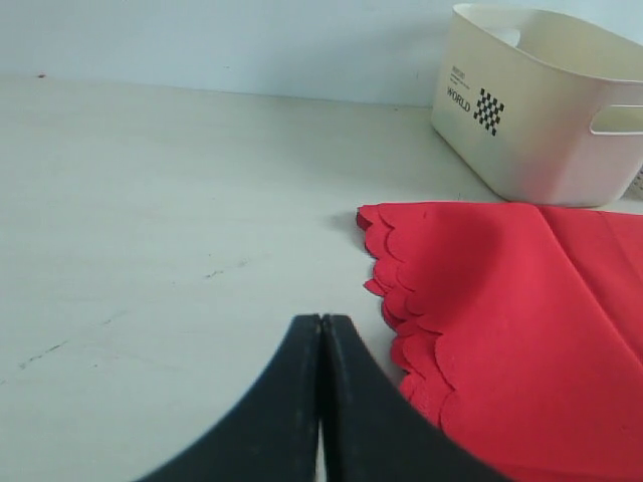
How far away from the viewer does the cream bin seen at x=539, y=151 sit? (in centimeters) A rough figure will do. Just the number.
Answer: 46
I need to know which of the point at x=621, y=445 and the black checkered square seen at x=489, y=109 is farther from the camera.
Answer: black checkered square seen at x=489, y=109
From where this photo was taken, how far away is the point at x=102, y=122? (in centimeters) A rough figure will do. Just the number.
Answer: 55
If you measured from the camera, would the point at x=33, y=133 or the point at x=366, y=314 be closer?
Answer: point at x=366, y=314
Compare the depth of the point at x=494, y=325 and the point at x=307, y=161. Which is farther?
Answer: point at x=307, y=161
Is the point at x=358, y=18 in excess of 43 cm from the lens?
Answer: Yes
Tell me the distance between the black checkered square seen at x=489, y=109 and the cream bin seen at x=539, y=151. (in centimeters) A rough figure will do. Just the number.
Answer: 7
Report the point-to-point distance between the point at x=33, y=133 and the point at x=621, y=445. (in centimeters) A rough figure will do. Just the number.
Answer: 56
